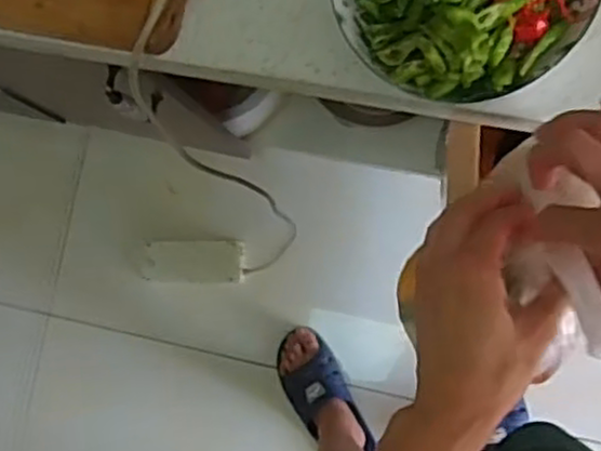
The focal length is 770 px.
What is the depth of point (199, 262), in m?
1.405
